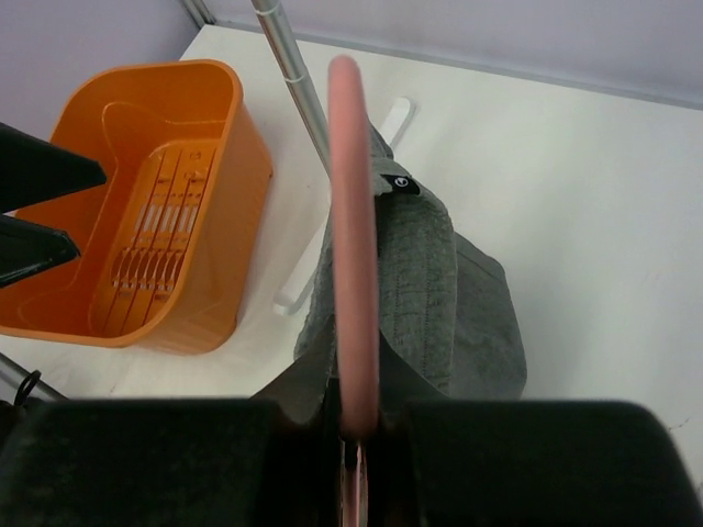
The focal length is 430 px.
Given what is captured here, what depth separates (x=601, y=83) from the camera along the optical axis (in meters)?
0.61

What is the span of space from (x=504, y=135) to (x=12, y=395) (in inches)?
32.00

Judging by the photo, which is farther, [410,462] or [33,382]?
[33,382]

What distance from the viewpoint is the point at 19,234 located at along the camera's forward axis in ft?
0.60

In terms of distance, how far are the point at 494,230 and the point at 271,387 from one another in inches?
20.44

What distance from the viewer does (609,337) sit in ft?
1.58

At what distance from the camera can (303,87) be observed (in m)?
0.40

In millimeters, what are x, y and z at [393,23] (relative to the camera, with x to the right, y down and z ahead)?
(61, -393, 685)

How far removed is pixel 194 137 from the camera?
699 mm

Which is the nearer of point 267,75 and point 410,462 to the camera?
point 410,462

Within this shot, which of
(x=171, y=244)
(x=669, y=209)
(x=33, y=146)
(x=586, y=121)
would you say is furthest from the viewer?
(x=171, y=244)

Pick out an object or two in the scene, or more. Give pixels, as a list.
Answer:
- pink hanger (354,220)

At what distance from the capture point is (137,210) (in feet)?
2.26

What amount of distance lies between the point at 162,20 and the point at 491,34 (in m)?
0.62

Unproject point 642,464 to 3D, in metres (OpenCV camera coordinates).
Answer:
(0.021, 0.015, 0.031)

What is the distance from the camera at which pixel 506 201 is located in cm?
57.2

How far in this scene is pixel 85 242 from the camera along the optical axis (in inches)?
24.56

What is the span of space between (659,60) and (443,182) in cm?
31.3
